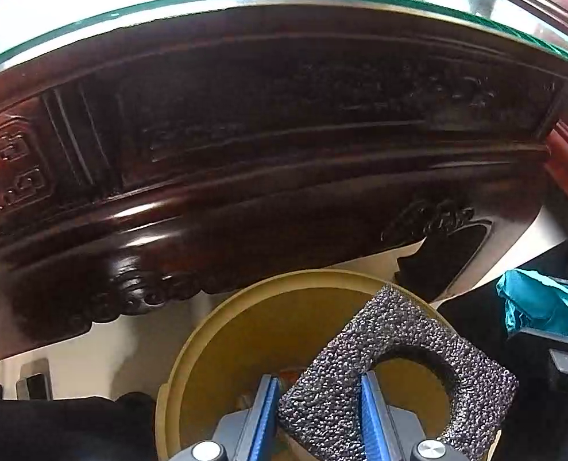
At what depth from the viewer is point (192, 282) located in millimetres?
298

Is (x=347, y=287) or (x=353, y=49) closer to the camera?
(x=353, y=49)

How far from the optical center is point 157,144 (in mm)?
216

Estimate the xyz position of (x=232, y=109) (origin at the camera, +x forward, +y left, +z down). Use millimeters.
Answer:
(214, 33, -77)

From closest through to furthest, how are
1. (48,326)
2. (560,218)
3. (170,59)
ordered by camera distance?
1. (170,59)
2. (48,326)
3. (560,218)

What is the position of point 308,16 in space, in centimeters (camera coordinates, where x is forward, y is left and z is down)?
(16.9, -1.0, -11.9)

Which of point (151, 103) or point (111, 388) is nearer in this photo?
point (151, 103)

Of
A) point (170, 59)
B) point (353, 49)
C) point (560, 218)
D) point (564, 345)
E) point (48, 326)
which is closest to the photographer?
point (564, 345)

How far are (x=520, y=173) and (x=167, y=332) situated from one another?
1.857 feet

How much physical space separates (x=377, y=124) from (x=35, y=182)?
0.25 meters

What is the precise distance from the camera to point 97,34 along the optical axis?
0.14 meters

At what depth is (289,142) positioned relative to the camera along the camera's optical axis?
251 millimetres

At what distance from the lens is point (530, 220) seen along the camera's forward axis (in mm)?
421

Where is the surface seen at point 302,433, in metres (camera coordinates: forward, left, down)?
(0.095, -0.005, 0.061)

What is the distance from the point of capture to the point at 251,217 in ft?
0.91

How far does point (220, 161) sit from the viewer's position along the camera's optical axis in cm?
24.4

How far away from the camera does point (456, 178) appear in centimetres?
32.4

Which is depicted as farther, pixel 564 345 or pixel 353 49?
pixel 353 49

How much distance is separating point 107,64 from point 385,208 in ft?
0.84

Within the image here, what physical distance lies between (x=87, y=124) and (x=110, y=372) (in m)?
0.46

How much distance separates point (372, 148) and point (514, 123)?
175 millimetres

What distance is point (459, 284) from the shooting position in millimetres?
526

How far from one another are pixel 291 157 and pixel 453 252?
35.2cm
